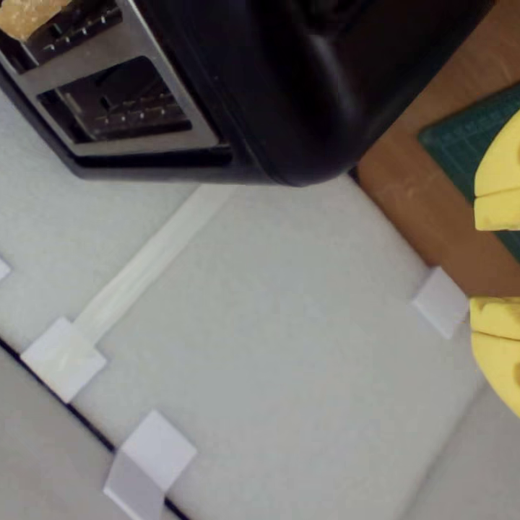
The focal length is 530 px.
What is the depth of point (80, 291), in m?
0.604
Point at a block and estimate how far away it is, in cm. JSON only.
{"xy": [441, 302], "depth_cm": 73.5}
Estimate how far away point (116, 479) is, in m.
0.563
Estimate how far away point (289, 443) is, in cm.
65.3
